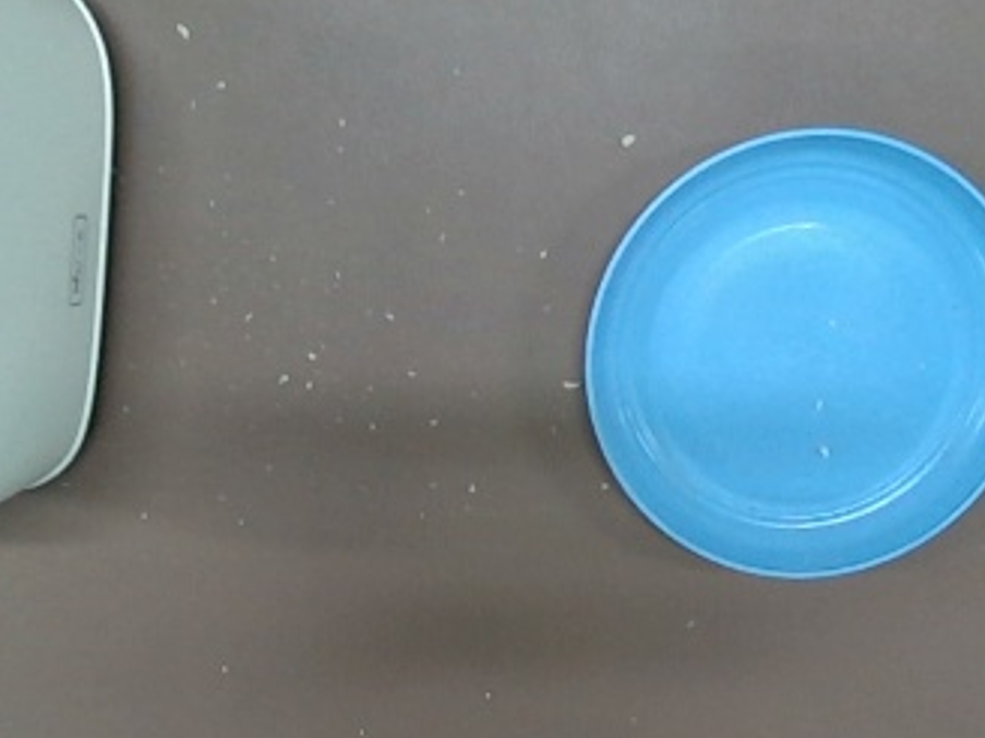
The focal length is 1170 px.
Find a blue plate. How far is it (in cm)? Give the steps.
Location: (812, 334)
Edges: (649, 516), (976, 190)
Size in pixels = sqrt((976 - 649)^2 + (516 - 190)^2) = 462 px
Actual size ≈ 19.8 cm
Distance from the camera = focal length * actual size / size in pixels = 1170 * 19.8 / 462 = 50.1 cm
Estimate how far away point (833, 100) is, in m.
0.500
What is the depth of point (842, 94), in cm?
49.9
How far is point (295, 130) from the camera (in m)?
0.506
